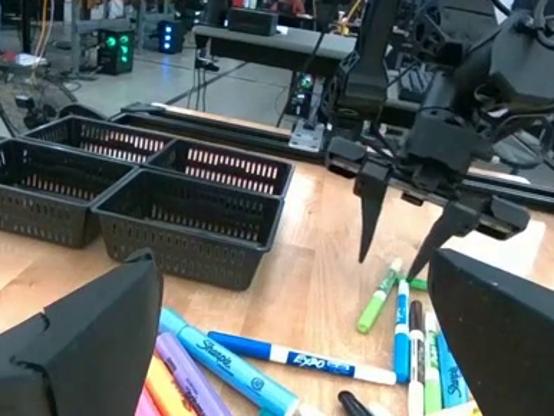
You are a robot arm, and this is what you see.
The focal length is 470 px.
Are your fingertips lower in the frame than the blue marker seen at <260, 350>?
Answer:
no
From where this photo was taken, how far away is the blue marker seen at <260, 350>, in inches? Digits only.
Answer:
12.9
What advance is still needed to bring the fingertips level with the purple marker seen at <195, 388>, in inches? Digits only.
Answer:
4.7
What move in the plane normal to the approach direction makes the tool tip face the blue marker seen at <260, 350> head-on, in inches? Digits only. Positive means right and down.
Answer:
-0.1, 6.5
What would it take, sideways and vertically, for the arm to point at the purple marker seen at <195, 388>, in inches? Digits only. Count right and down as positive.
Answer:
-1.7, 5.9
